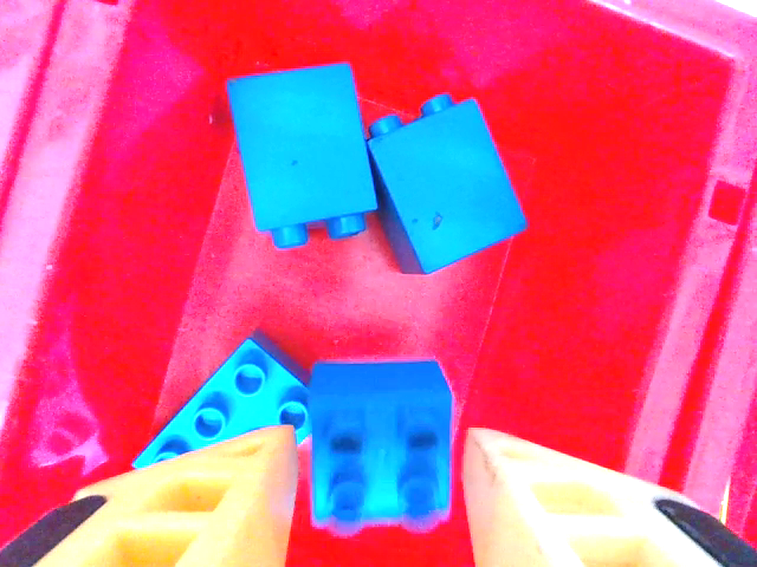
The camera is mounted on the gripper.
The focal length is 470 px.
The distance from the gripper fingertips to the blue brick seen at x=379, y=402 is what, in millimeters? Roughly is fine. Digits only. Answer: 9
